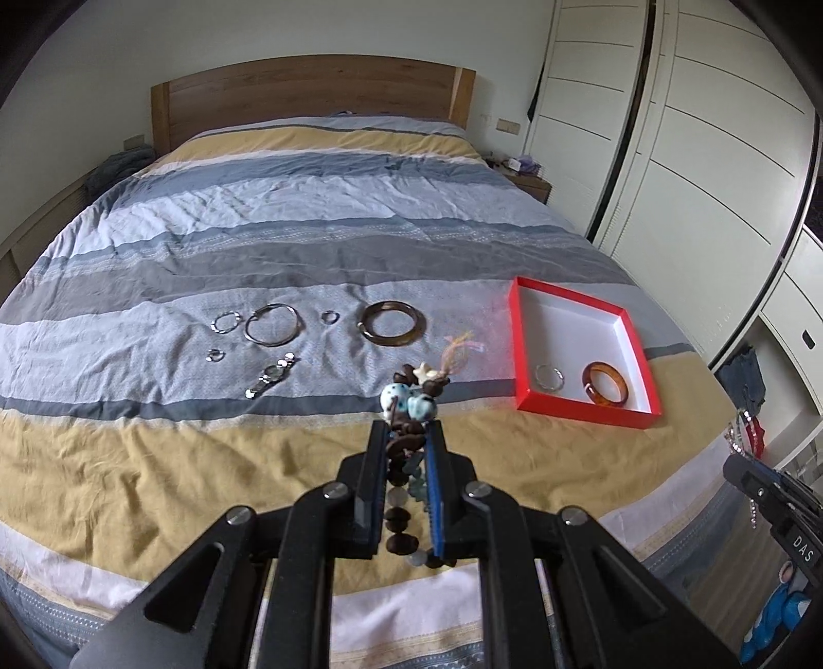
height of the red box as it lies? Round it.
4 centimetres

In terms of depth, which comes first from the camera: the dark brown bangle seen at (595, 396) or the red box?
The dark brown bangle

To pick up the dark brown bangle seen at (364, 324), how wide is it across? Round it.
9 centimetres

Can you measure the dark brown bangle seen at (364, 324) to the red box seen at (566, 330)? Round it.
29 centimetres

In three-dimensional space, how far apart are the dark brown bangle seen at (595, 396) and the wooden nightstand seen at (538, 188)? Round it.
170 centimetres

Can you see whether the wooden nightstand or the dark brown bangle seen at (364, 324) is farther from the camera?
The wooden nightstand

